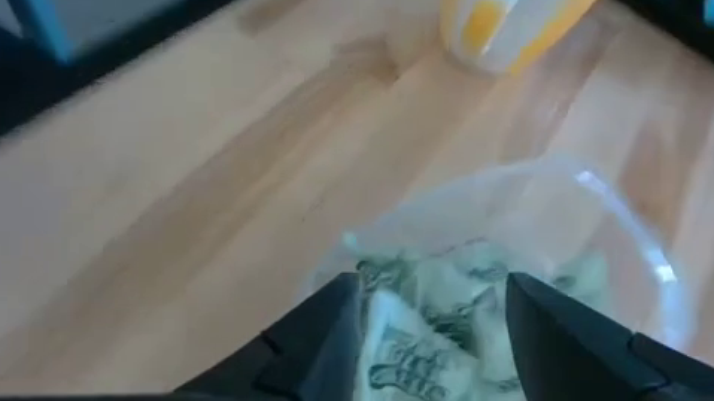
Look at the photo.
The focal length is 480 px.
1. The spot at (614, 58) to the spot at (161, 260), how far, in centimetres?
They're about 31.2 centimetres apart.
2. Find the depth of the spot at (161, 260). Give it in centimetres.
19.7 centimetres, roughly.
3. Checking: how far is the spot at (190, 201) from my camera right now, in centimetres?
It's 21.2 centimetres away.
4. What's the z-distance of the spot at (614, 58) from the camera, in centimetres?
32.7 centimetres from the camera.
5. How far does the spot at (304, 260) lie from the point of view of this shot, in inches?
Close to 8.2 inches.
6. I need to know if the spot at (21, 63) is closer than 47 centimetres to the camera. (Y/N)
Y
